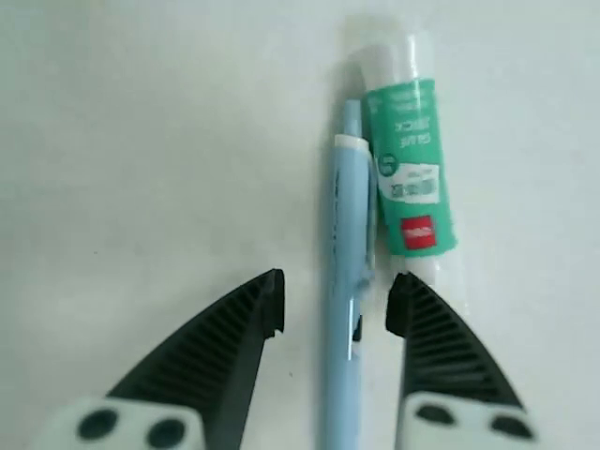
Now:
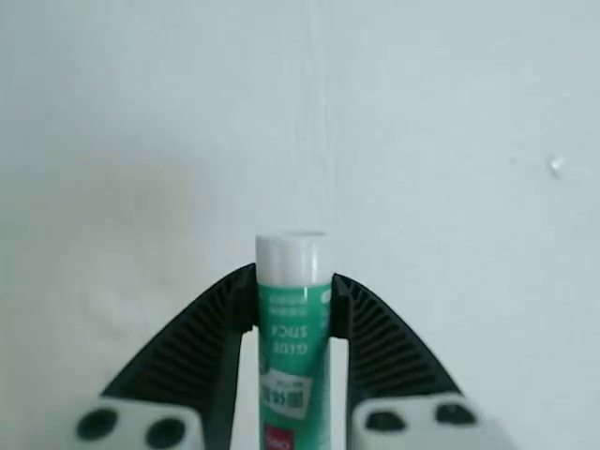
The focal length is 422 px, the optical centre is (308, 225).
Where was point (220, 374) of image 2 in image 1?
on the gripper
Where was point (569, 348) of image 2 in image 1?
out of view
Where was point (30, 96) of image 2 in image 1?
out of view
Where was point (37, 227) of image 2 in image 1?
out of view
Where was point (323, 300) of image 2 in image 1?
moved
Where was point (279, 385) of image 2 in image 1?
moved
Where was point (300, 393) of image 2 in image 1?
moved
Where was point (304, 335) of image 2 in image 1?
moved
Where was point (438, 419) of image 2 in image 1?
on the gripper
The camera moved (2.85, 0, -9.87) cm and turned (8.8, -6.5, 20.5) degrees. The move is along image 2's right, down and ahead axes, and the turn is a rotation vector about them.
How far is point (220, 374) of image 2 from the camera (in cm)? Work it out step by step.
Same point in image 1: it moves with the camera, so can't triangulate
Depth by eye ≈ 9.0 cm
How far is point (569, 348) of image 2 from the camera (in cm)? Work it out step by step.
Same point in image 1: out of view, so can't triangulate
Depth by eye ≈ 24.4 cm
